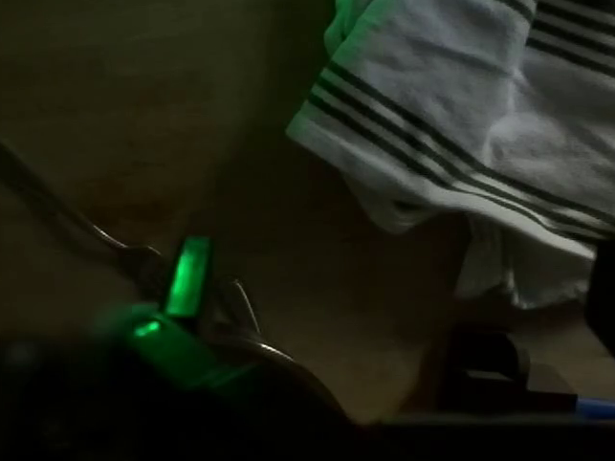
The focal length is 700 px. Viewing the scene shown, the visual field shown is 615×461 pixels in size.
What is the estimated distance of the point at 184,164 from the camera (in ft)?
1.642

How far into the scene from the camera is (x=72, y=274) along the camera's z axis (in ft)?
1.706

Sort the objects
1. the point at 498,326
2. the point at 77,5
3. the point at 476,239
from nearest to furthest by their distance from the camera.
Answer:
the point at 77,5 → the point at 476,239 → the point at 498,326

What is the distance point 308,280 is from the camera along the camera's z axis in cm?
53.3

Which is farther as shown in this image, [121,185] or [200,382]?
[121,185]

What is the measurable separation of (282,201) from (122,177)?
0.117 m

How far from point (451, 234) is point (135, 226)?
23.4cm

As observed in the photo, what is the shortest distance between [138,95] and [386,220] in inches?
7.61

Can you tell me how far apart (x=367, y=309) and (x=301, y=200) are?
10.0 cm

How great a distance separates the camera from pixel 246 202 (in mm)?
512

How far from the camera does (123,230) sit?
513mm

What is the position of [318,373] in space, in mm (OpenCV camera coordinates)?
(8, 111, 558)

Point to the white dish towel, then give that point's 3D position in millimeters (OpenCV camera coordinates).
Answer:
[558,81], at (164, -98, 466)

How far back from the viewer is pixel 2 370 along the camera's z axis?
3.97 inches

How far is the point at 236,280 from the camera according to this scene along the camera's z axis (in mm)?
531

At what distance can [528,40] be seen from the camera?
0.460m

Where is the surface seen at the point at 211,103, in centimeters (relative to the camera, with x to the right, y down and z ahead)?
(-6.8, -9.0, 48.8)

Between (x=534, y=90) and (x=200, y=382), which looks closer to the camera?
(x=200, y=382)
